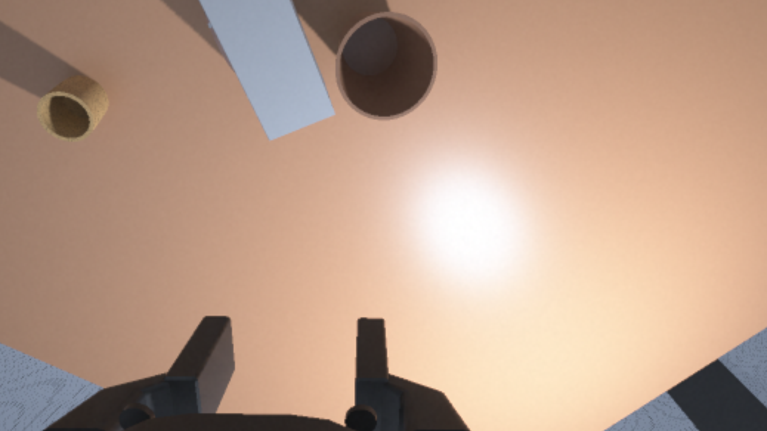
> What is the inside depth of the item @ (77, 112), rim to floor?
0.045 m
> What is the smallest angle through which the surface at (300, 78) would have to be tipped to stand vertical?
90°
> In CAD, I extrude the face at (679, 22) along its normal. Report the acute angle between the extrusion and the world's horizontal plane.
90°
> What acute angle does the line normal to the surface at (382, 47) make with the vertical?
0°
